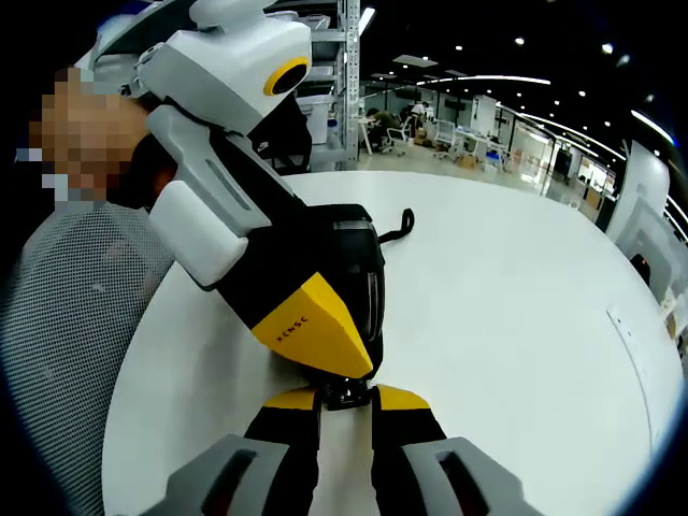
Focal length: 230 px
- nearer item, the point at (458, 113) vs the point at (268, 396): The point at (268, 396).
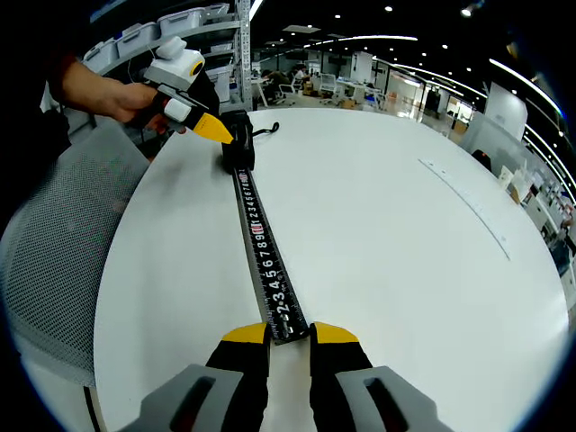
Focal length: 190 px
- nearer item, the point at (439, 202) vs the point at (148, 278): The point at (148, 278).
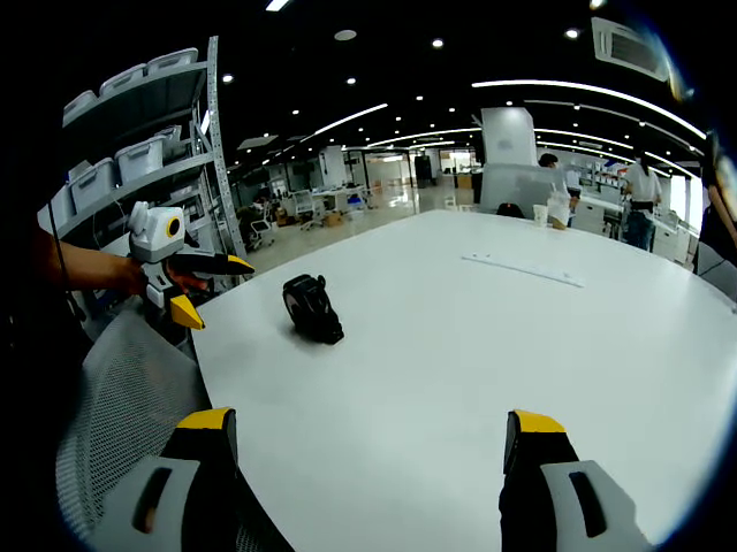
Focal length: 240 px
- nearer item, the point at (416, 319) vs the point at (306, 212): The point at (416, 319).
